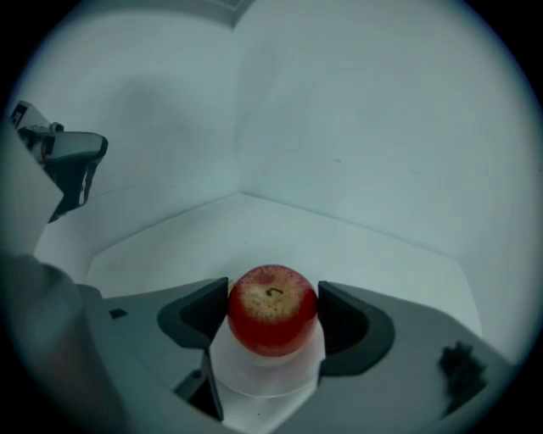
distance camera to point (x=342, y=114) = 0.226 m
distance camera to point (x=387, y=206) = 0.236 m
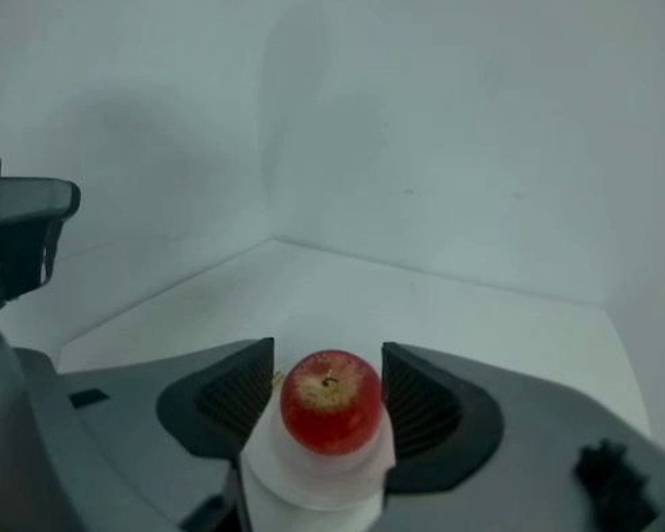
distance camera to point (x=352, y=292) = 0.348 m
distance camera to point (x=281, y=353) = 0.255 m
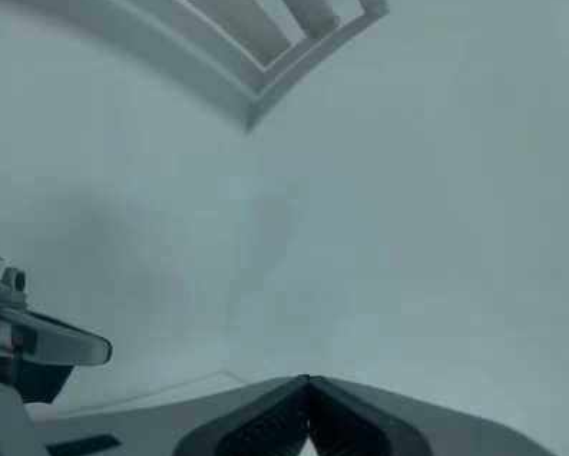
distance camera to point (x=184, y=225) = 0.582 m
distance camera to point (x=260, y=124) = 0.753 m
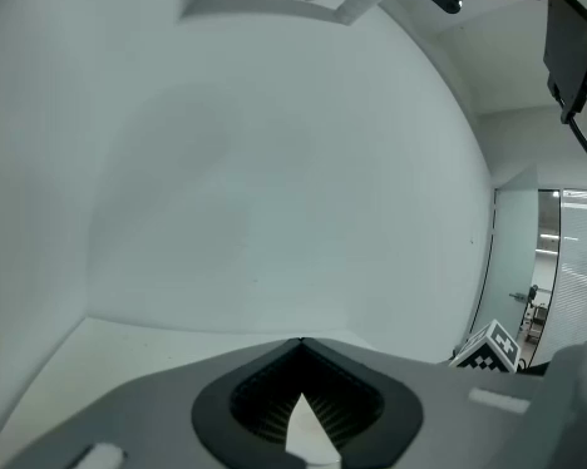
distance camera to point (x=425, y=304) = 0.909 m
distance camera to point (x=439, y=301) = 1.009 m
